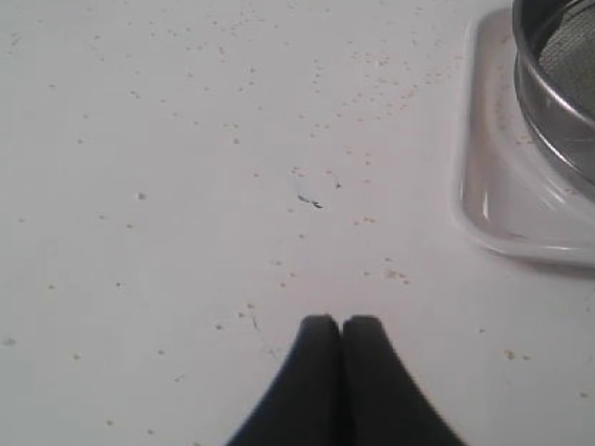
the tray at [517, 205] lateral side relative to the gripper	right
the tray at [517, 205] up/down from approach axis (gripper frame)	down 0.05 metres
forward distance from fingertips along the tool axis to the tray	0.19 metres
